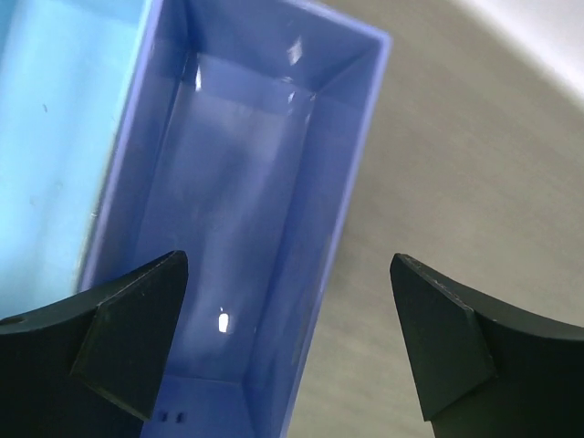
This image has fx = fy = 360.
Between point x=29, y=231 and point x=178, y=303, which is nearer the lens?
Answer:
Point x=178, y=303
Between point x=367, y=40 and point x=505, y=63, which is nearer the lens?
Answer:
Point x=367, y=40
Between point x=229, y=193 and point x=500, y=21, which is nearer the lens?
Answer:
Point x=229, y=193
Range to point x=42, y=53? (in mm)
Answer:
158 millimeters
For the log: distance between point x=367, y=40 and point x=178, y=303? (in mm)
Answer:
125 millimeters
In three-dimensional space, how far apart are point x=29, y=231 and point x=500, y=21? (in mm)
Answer:
277 millimeters
Estimate the real-world distance between point x=229, y=193 and point x=505, y=63. (in mm)
Answer:
183 millimeters
